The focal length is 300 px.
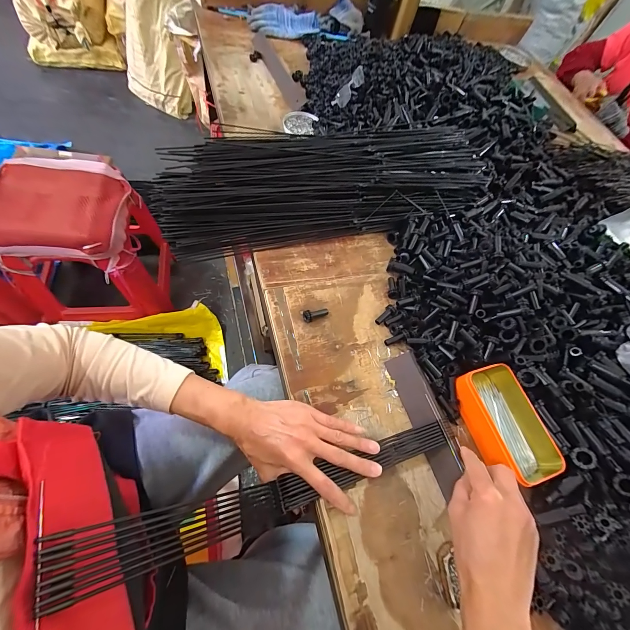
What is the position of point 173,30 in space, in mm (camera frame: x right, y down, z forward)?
(-408, -819, 868)

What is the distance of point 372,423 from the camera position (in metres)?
0.401

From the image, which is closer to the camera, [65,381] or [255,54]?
[65,381]

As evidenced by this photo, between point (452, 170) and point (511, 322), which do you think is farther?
point (452, 170)

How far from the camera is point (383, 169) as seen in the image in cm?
53.5

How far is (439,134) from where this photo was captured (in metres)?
0.601

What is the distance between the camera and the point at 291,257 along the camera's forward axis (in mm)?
499

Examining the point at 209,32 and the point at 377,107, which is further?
the point at 209,32

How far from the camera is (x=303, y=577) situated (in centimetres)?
37.6

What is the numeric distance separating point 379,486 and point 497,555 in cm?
13.2

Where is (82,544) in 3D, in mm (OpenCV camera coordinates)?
(-153, 152, 199)

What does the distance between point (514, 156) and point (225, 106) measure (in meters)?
0.641

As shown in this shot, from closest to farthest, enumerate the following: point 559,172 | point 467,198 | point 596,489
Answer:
point 596,489, point 467,198, point 559,172

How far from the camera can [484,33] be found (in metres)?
1.034

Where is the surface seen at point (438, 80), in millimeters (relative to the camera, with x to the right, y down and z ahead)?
(317, -599, 771)

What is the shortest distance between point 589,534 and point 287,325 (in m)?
0.440

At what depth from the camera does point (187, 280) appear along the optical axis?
124.1 cm

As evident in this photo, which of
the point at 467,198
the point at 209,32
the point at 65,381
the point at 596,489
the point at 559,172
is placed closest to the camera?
the point at 65,381

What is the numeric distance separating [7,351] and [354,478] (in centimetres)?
37.9

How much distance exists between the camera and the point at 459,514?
0.994ft

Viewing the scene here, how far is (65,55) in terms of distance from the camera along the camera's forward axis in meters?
1.557

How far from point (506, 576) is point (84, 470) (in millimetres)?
368

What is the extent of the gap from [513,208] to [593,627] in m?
0.628
